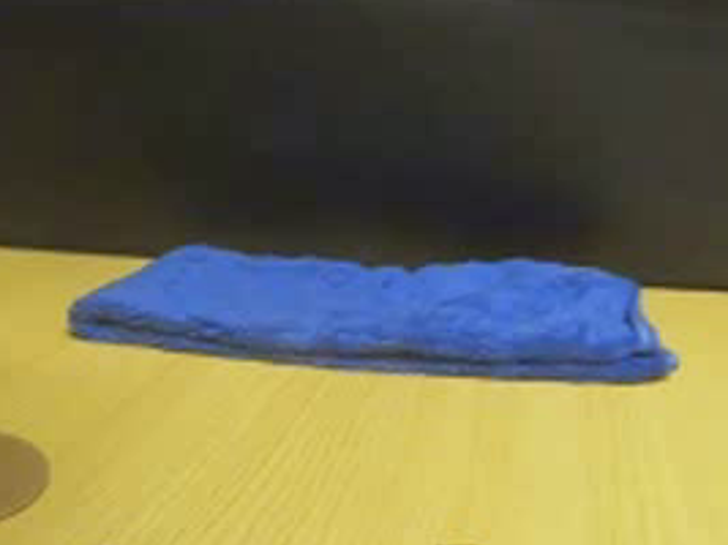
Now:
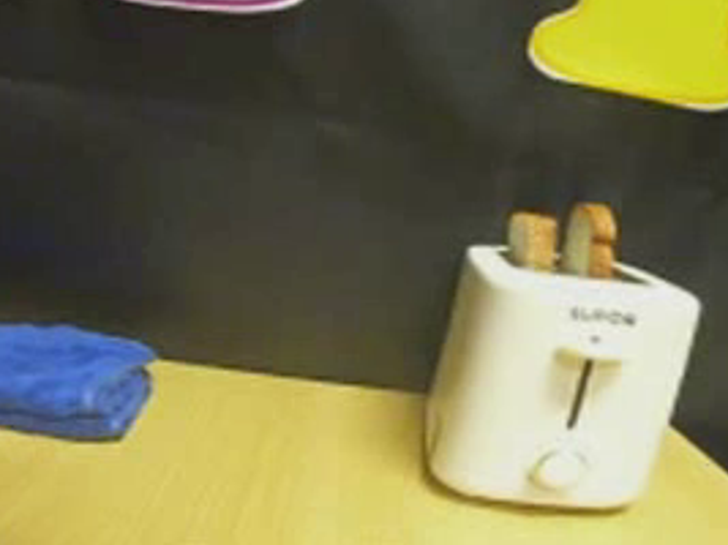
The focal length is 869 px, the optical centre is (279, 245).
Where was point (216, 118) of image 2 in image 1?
[683, 27]
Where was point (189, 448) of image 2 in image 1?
out of view
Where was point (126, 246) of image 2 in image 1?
[591, 170]
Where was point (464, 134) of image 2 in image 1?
out of view
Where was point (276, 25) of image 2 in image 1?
out of view
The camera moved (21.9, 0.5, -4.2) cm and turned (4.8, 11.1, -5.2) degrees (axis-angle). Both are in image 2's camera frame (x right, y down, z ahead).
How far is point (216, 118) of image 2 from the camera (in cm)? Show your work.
In image 1: (683, 27)
Lens distortion: too large to triangulate
Depth ≈ 61.3 cm
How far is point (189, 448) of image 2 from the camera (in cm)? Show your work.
In image 1: out of view, so can't triangulate
Depth ≈ 51.0 cm
